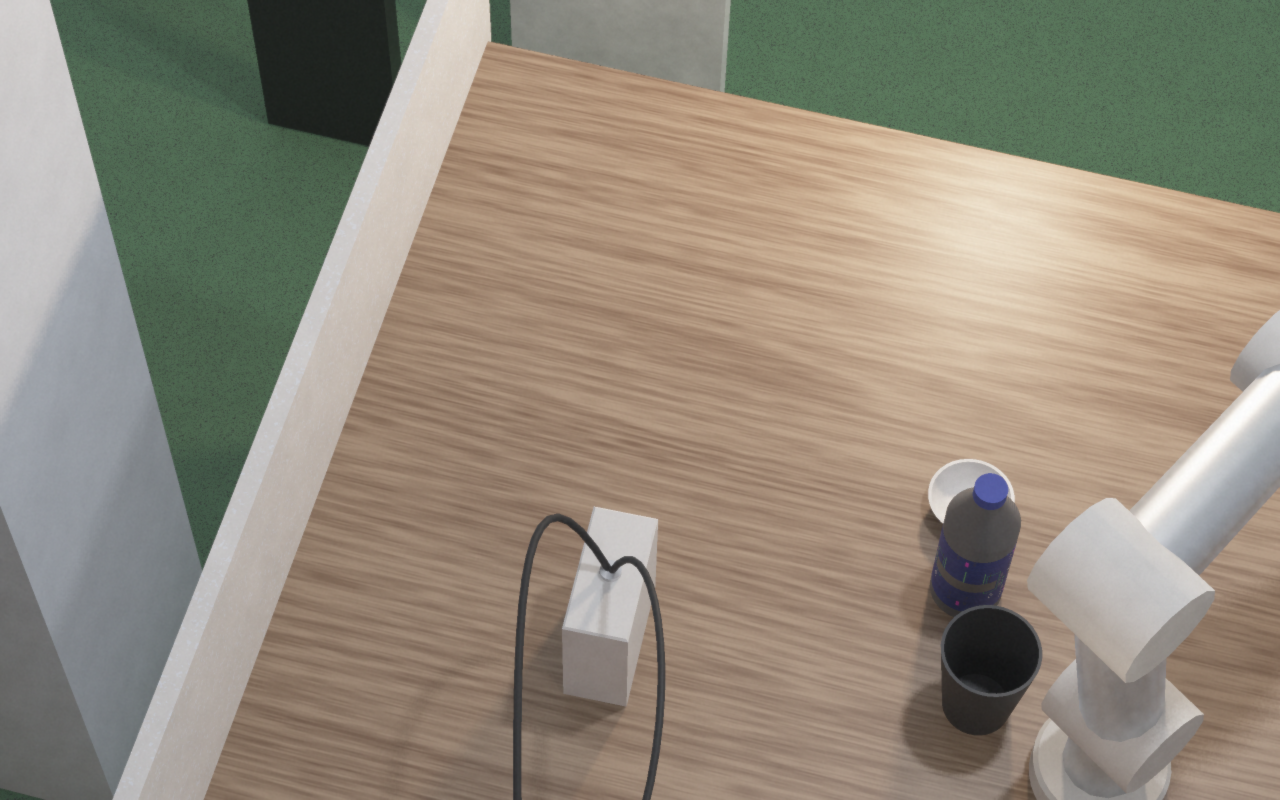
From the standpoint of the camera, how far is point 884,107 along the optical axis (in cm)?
382.9

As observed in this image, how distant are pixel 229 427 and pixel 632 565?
1293mm

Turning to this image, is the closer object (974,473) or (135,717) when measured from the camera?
(974,473)

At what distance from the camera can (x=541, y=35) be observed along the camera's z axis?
146.57 inches

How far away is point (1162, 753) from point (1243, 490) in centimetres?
32.8

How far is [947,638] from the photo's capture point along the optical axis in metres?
2.372

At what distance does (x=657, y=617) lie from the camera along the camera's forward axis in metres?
2.204

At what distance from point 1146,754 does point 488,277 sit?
83.9 centimetres

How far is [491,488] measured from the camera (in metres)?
2.559

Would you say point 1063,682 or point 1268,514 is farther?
point 1268,514

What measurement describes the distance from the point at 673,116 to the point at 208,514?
100.2 cm

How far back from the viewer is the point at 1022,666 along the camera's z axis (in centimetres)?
240.1

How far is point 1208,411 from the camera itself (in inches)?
102.96

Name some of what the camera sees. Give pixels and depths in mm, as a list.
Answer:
- bottle (975, 546): 2379 mm

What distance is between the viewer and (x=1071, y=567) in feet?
6.424

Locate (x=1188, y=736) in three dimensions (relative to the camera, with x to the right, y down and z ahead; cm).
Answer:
(46.9, 28.8, 229.6)

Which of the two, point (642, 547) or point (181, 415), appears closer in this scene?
point (642, 547)

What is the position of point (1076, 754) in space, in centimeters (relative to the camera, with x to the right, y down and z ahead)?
(38.0, 30.9, 233.5)
